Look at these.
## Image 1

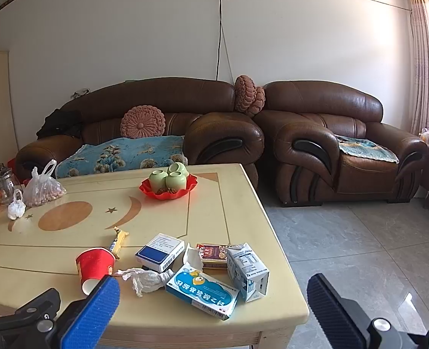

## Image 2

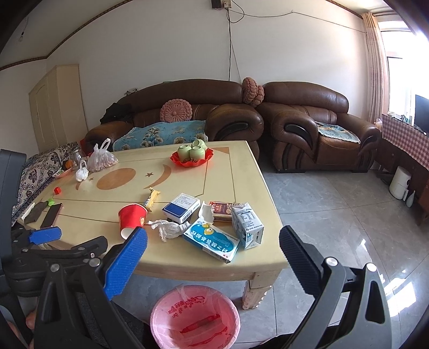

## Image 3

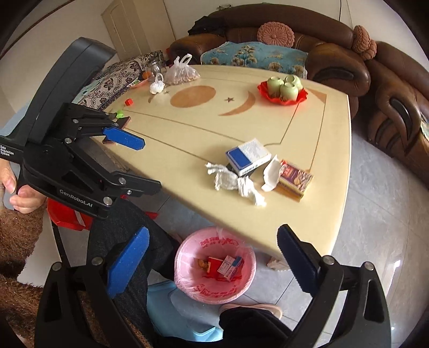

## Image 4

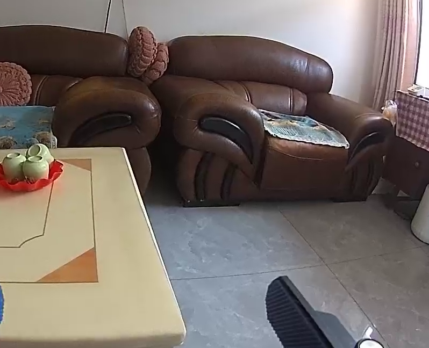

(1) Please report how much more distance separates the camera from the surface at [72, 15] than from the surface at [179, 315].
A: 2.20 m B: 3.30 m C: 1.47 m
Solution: C
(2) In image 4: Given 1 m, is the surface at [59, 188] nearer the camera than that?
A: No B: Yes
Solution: B
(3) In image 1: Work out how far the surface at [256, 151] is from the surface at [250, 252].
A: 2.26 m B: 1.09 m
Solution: B
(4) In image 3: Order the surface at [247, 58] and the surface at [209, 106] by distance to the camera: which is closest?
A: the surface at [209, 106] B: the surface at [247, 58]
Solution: A
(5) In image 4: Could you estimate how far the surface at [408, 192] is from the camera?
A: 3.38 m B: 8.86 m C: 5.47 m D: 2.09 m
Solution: D
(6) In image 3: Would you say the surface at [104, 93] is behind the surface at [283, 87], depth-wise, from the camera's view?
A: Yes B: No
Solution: A
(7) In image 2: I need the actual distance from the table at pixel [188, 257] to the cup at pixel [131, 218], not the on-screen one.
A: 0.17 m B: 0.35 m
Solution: A
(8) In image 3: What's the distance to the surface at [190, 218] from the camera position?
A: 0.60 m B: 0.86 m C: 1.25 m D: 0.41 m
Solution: B
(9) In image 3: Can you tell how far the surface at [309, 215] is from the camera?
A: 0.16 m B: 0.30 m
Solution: B
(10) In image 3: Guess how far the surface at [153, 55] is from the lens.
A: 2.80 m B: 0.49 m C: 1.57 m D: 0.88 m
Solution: C
